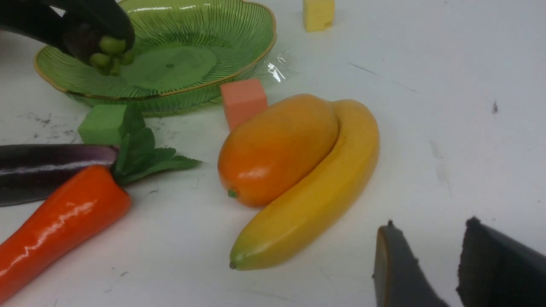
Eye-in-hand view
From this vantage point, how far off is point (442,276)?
0.232 m
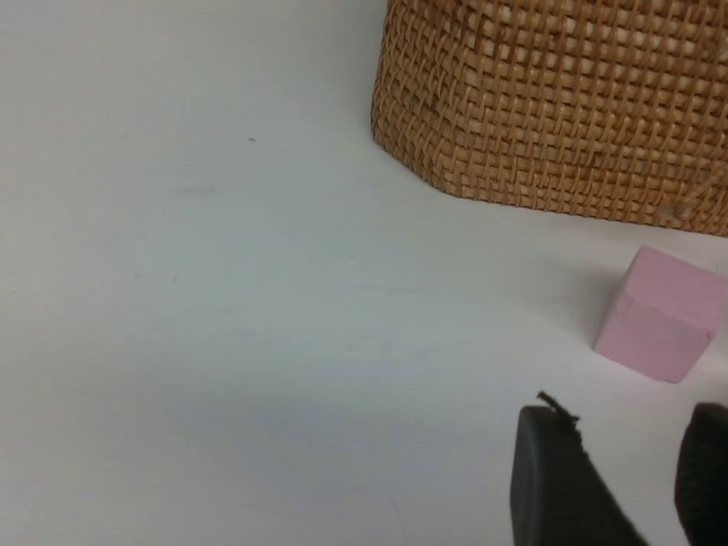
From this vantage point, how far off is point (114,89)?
0.360 m
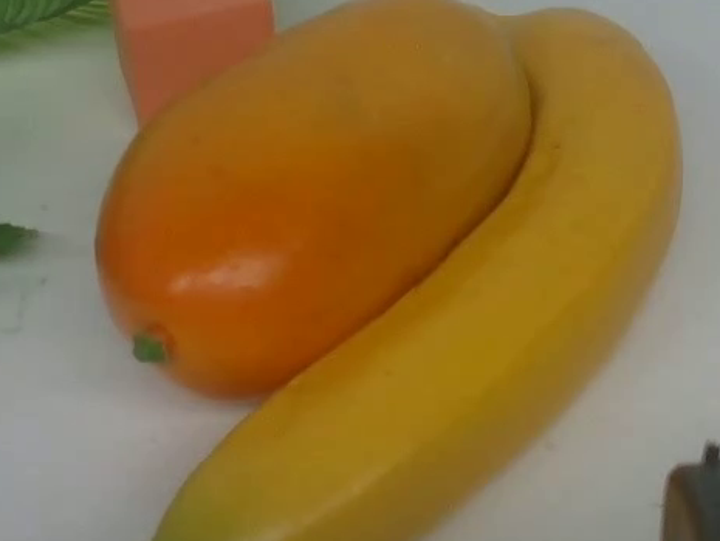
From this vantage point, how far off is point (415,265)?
0.263 m
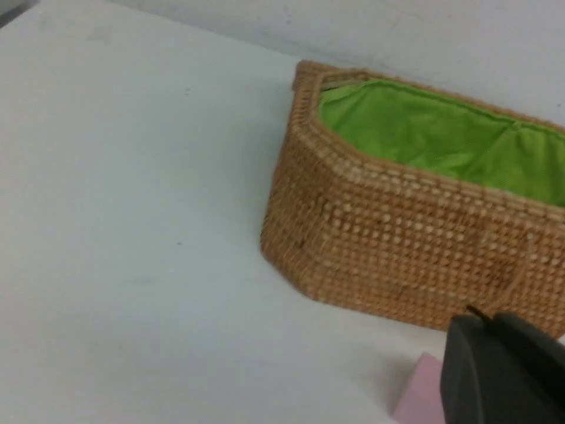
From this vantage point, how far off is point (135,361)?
0.317 m
